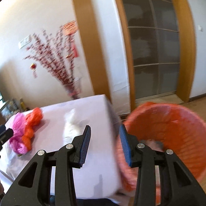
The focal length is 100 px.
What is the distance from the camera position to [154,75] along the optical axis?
1207mm

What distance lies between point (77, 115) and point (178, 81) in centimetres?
163.1

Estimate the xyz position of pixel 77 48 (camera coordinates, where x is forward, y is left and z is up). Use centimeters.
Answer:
(73.7, 22.0, 47.6)

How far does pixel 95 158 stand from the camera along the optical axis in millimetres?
200

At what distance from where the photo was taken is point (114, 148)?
0.714ft

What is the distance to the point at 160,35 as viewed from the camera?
2.879 ft

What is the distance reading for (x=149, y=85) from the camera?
1291mm

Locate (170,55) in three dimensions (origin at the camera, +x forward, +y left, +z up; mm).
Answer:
(1027, -961, 673)

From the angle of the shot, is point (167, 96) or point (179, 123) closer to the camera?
point (179, 123)

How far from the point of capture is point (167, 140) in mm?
317

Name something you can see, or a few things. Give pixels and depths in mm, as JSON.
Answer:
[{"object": "white crumpled bag", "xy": [71, 125], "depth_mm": 265}, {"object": "bin", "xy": [176, 130], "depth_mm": 271}]

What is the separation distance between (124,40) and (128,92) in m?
0.540

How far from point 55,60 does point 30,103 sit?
0.874 metres

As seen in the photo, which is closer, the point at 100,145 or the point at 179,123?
the point at 100,145

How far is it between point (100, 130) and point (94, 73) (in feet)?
2.271

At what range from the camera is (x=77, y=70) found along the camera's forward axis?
2.791 feet

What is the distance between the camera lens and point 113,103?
3.517 ft

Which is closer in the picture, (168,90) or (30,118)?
(30,118)
